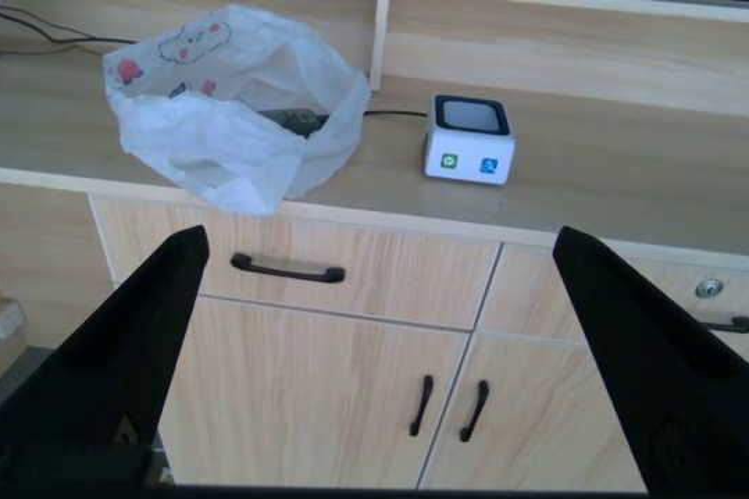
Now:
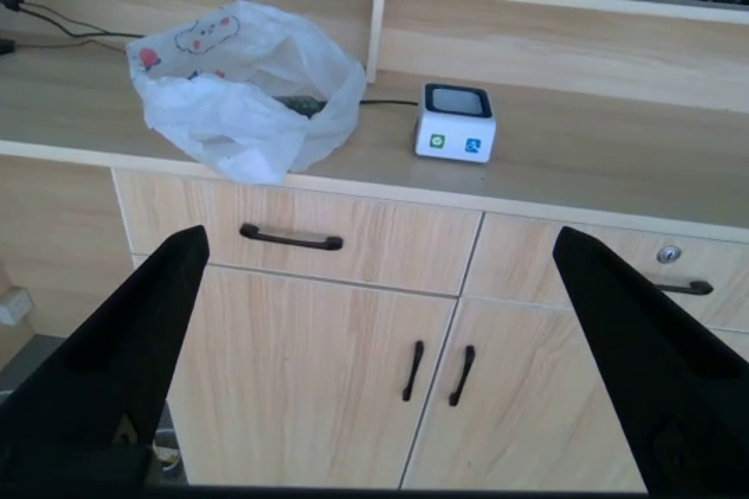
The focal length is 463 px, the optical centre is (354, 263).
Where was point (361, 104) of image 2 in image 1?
[365, 117]
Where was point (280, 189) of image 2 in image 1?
[274, 217]
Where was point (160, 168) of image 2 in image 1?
[141, 194]
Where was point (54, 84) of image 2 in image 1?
[33, 95]
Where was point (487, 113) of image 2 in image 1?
[504, 129]
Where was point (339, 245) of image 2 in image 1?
[341, 277]
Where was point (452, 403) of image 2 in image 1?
[463, 439]
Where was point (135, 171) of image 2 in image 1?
[114, 197]
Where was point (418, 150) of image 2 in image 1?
[428, 171]
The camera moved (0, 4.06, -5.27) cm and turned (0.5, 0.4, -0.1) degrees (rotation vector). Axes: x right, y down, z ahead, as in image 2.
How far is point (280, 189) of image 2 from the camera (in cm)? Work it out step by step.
Same point in image 1: (274, 217)
Lens distortion: small
With the camera's turn undone = (274, 217) rotated by (-0.5, -0.4, 0.1) degrees = (271, 221)
Disparity in y = 221 − 189 = 32 px
Pixels from centre = 221 − 263 = -42 px
Depth = (focal length × move down − pixels from centre × move ahead) ÷ disparity = (463 × 4.06 − (-42) × (-5.27)) ÷ 32 = (1879.78 − 221.34) ÷ 32 = 1658.44 ÷ 32 = 51.8 cm
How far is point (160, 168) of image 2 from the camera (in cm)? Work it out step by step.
Same point in image 1: (141, 194)
Lens distortion: small
With the camera's turn undone = (141, 194) rotated by (-0.5, -0.4, 0.1) degrees = (137, 198)
Disparity in y = 198 − 168 = 30 px
Pixels from centre = 198 − 263 = -65 px
Depth = (focal length × move down − pixels from centre × move ahead) ÷ disparity = (463 × 4.06 − (-65) × (-5.27)) ÷ 30 = (1879.78 − 342.55) ÷ 30 = 1537.23 ÷ 30 = 51.2 cm
